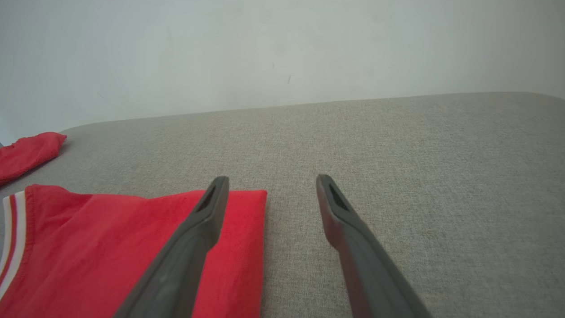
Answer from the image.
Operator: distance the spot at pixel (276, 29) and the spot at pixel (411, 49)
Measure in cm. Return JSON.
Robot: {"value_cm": 26.7}
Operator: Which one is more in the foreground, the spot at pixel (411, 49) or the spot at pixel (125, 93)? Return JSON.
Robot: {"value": "spot at pixel (411, 49)"}
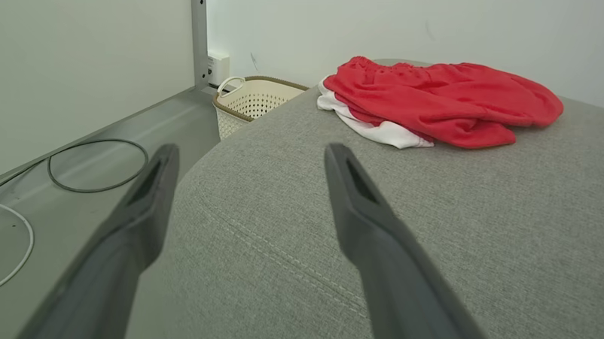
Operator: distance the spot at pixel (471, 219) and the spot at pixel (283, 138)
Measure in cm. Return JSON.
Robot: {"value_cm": 18.0}
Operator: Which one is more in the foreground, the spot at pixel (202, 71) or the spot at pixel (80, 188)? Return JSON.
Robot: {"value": "spot at pixel (80, 188)"}
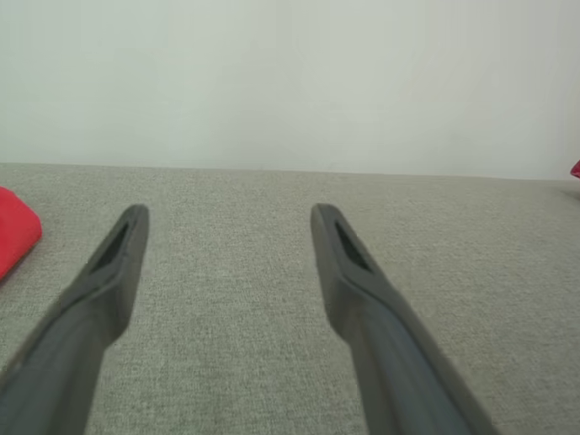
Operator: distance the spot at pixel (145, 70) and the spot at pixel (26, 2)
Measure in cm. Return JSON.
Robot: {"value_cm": 15.3}
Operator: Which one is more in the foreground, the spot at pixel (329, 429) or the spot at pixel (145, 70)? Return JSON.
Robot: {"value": "spot at pixel (329, 429)"}
